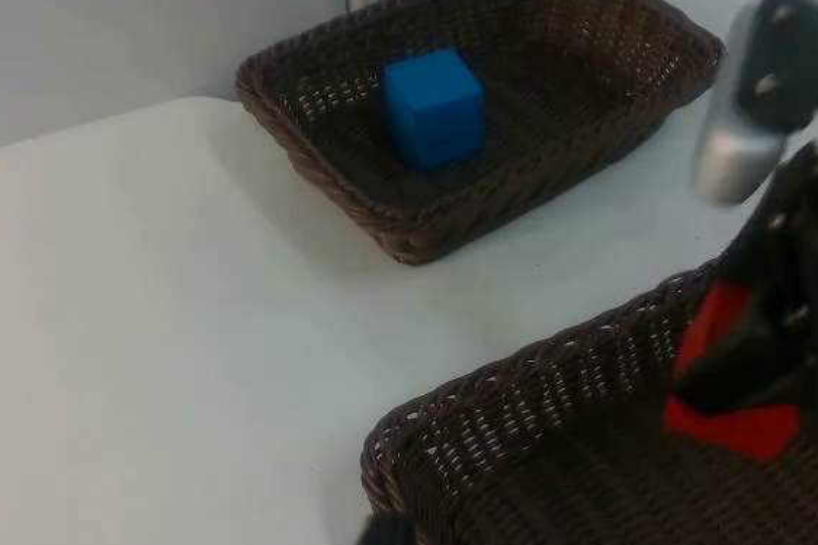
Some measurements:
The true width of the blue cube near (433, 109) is 67 mm.
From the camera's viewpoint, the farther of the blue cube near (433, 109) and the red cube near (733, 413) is the blue cube.
